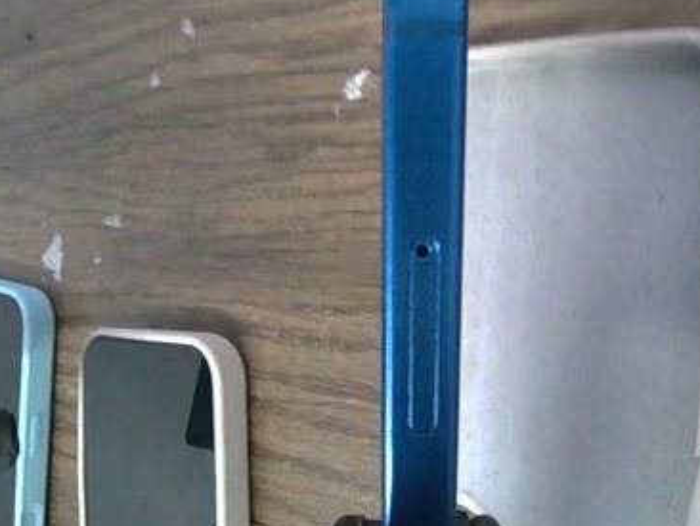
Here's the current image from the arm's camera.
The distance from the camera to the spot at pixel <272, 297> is 9.0 in.
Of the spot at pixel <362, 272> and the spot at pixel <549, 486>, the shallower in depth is the spot at pixel <549, 486>.
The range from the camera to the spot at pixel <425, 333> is 2.8 in.
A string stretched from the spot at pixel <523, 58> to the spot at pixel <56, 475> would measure 9.6 in.
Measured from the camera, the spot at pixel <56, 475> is 12.0 in away.
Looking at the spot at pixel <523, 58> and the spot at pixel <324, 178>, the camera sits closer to the spot at pixel <523, 58>.
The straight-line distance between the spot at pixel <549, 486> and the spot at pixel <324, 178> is 4.1 in.
